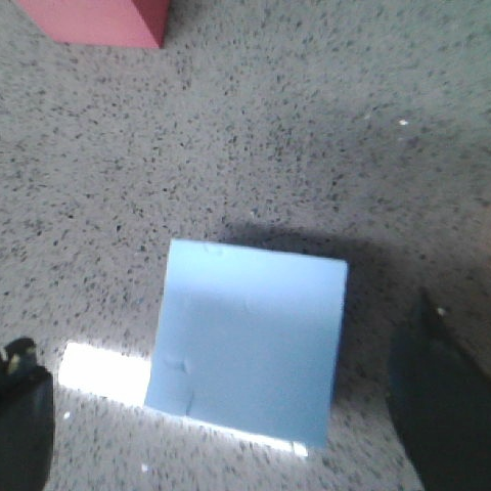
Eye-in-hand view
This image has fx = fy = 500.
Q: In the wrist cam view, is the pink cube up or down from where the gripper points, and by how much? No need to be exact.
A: 0.08 meters up
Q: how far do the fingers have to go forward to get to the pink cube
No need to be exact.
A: Approximately 0.16 meters
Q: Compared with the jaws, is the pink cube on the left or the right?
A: Left
